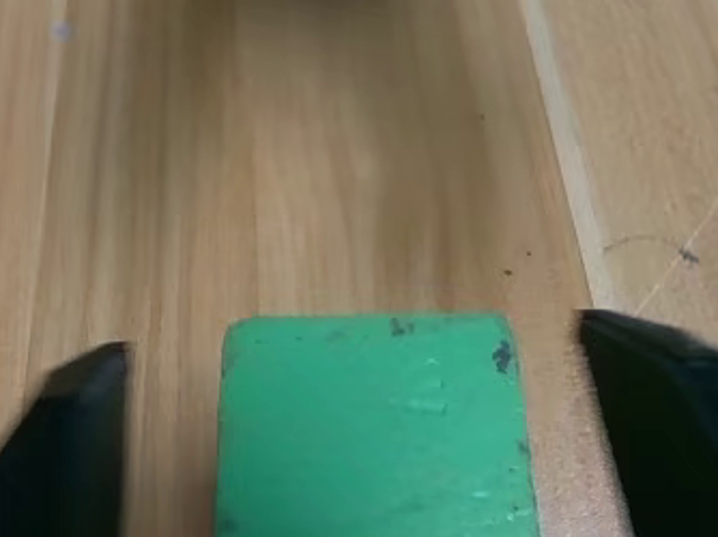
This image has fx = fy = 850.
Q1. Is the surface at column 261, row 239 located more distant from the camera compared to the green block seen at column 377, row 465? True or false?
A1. true

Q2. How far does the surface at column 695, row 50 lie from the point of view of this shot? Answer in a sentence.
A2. The range from the camera to the surface at column 695, row 50 is 25.8 cm.

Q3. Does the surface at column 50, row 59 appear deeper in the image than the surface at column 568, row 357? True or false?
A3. true

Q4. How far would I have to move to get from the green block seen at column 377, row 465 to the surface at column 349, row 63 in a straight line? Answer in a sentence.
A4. From the green block seen at column 377, row 465 to the surface at column 349, row 63 it is 15.8 cm.

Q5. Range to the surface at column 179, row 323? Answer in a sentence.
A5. The distance between the camera and the surface at column 179, row 323 comes out to 20.2 cm.

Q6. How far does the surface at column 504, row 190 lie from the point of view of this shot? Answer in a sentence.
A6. From the lens, the surface at column 504, row 190 is about 22.8 cm away.

